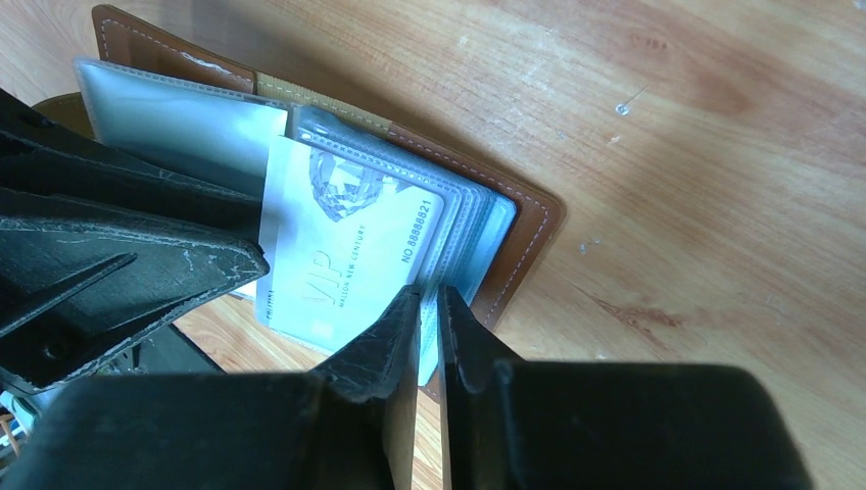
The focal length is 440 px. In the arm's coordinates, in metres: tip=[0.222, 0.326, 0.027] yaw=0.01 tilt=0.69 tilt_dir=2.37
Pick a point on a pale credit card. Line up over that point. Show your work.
Pale credit card: at (348, 256)
Where the gripper would land: (435, 276)
Gap right in the image ≈ -0.017 m
Gap up in the image ≈ 0.015 m
Image right, in the arm's axes = (cos(yaw), sin(yaw)) = (cos(0.01), sin(0.01)) = (1.000, 0.010)
Image up, in the arm's axes = (-sin(yaw), cos(yaw)) = (-0.010, 1.000)
Move = gap right · image right + gap up · image up = -0.017 · (1.000, 0.010) + 0.015 · (-0.010, 1.000) = (-0.017, 0.015) m
New position = tip + move = (0.222, 0.326) + (-0.017, 0.015) = (0.205, 0.341) m
Distance to move = √((-0.017)² + 0.015²) = 0.023 m
Lined up to begin with (within 0.02 m)? 0.023 ≥ 0.02, so no
